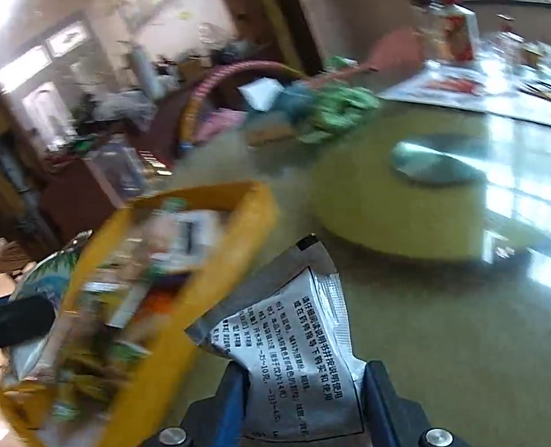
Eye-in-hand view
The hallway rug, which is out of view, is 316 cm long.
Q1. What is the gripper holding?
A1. A silver packet with printed text

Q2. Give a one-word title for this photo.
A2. Packet

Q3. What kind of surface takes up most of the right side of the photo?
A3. A shiny greenish tabletop

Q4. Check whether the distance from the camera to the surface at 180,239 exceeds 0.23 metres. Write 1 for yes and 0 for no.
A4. 1

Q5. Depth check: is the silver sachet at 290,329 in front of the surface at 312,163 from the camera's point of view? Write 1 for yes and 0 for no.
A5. 1

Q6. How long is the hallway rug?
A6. 316 cm

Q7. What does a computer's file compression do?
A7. It makes files take up less storage space.

